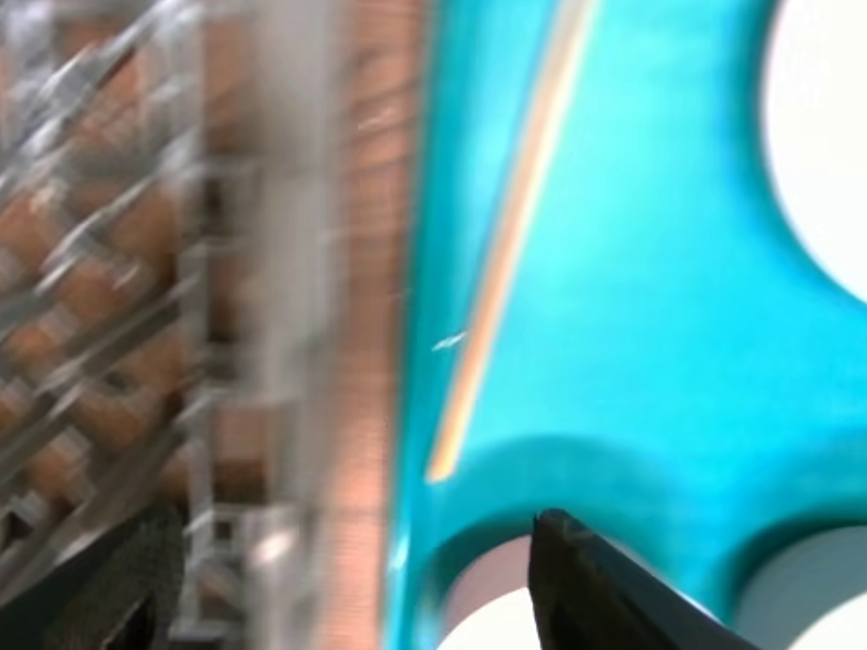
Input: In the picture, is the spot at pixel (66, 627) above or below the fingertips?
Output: The spot at pixel (66, 627) appears below the fingertips in the picture.
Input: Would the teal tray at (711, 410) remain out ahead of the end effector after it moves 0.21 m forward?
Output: Nope
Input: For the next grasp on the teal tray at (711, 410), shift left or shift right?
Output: Right for the teal tray at (711, 410).
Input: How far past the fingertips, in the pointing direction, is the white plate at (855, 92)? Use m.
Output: Around 0.147 m forward.
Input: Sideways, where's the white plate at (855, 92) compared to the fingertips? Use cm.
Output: Roughly 17.1 cm right.
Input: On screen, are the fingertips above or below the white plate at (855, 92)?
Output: In the image, the fingertips are below the white plate at (855, 92).
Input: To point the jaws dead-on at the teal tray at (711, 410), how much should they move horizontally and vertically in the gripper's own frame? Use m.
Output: The gripper should go 0.147 m right and 0.070 m down.
